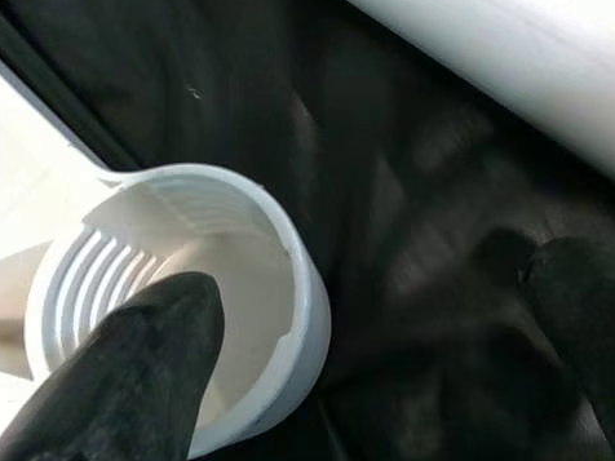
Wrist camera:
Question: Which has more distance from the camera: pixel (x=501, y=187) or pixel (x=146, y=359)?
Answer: pixel (x=501, y=187)

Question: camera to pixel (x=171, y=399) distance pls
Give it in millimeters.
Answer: roughly 75 mm

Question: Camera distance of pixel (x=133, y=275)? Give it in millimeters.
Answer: roughly 138 mm

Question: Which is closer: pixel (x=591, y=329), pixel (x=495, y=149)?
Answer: pixel (x=591, y=329)

